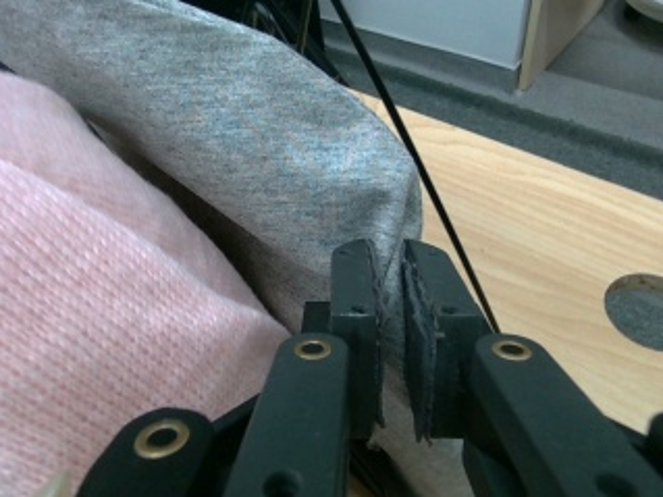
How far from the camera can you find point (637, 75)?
128.3 centimetres

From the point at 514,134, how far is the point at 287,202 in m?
1.266

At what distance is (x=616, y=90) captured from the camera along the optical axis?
1261 mm

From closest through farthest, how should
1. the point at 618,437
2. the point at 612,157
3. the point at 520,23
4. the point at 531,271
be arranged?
1. the point at 618,437
2. the point at 531,271
3. the point at 612,157
4. the point at 520,23

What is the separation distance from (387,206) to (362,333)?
0.114 ft

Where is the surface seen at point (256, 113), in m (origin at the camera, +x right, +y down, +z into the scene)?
(-0.017, -0.030, 0.102)

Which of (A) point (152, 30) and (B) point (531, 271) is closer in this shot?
(A) point (152, 30)

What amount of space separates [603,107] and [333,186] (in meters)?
1.410

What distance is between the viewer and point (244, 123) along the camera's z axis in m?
0.101

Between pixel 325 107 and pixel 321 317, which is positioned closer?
pixel 321 317

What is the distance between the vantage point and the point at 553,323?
9.71 inches

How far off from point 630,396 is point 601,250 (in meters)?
0.092

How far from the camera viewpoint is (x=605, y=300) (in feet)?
0.829

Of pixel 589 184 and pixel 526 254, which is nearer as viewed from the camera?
pixel 526 254

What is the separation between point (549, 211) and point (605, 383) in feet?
0.392

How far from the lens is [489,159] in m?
0.336

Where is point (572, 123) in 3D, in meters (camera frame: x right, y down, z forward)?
(0.659, -0.341, 1.204)

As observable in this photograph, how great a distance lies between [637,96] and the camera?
4.031ft

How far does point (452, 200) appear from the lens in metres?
0.316

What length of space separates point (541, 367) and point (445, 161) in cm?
29.6

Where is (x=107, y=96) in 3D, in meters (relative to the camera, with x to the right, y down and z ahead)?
(-0.067, -0.046, 0.138)

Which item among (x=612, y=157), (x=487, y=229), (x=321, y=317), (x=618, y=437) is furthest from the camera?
(x=612, y=157)

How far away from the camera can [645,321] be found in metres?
0.245
